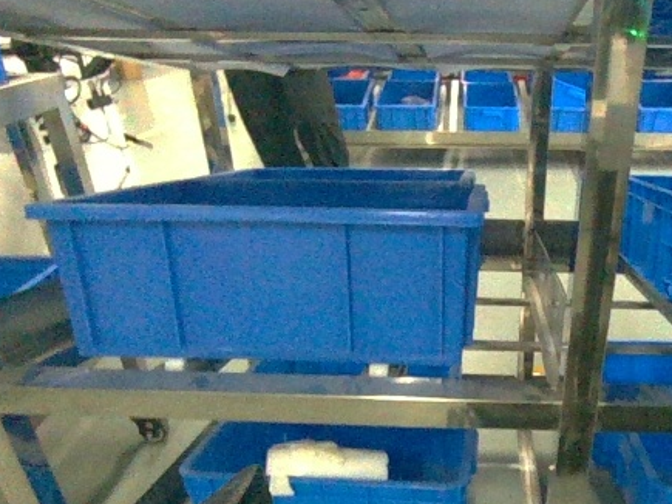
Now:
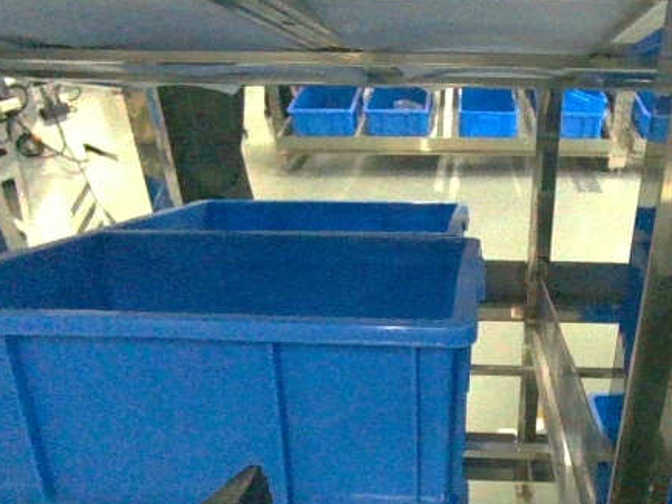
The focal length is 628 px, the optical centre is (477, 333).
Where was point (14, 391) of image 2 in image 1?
[167, 263]
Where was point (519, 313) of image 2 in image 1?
[518, 264]
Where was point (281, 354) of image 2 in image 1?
[350, 234]
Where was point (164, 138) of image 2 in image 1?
[228, 118]
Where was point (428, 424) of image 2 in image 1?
[450, 286]
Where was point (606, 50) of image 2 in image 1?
[573, 30]
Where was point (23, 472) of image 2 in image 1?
[167, 325]
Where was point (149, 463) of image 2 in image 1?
[254, 318]
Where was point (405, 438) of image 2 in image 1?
[434, 296]
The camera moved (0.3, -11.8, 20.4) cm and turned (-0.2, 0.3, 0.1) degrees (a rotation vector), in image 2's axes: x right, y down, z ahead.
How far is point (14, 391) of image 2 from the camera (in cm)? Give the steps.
Same point in image 1: (167, 263)
Lens distortion: small
Corrected for the turn = (167, 263) rotated by (0.2, -0.3, -0.1) degrees = (163, 261)
Disparity in x = 163 - 14 = 149 px
Pixels from centre = 163 - 477 = -314 px
Depth = (focal length * move right - pixels from centre * move ahead) / disparity = (628 * 0.3 - (-314) * 20.4) / 149 = (188.4 - (-6405.6)) / 149 = 6594 / 149 = 44.3 cm
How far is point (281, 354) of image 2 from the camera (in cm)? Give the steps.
Same point in image 1: (350, 234)
Lens distortion: small
Corrected for the turn = (350, 234) rotated by (0.2, -0.3, -0.1) degrees = (346, 232)
Disparity in y = 232 - 354 = -122 px
Pixels from centre = 232 - 333 = -101 px
Depth = (focal length * move down - pixels from centre * move ahead) / disparity = (628 * (-11.8) - (-101) * 20.4) / (-122) = (-7410.4 - (-2060.4)) / (-122) = -5350 / (-122) = 43.9 cm
